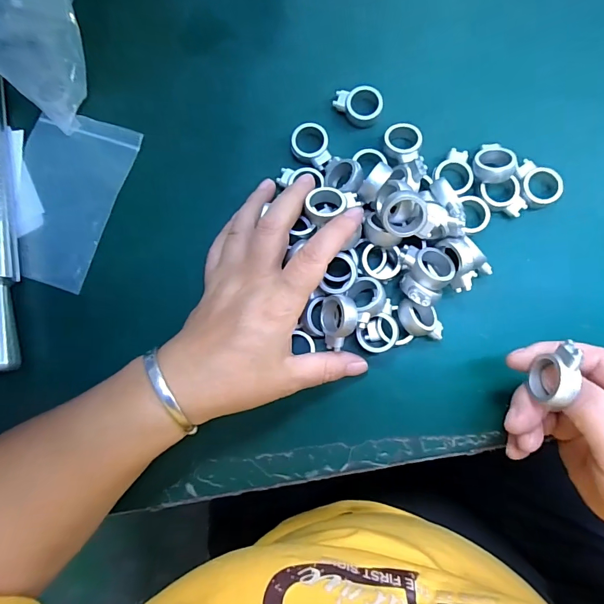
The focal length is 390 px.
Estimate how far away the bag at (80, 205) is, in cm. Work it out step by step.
Edges: (93, 119), (38, 282)
Real span ≈ 12.3 cm
Span in pixels = √((93 - 38)² + (282 - 119)²) = 172 px
Depth = focal length · real span / span in pixels = 390 · 12.3 / 172 = 27.9 cm
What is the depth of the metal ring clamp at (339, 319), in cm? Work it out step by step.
Edges: (338, 294), (338, 351)
Real span ≈ 3.5 cm
Span in pixels = 351 - 294 = 57 px
Depth = focal length · real span / span in pixels = 390 · 3.5 / 57 = 23.9 cm
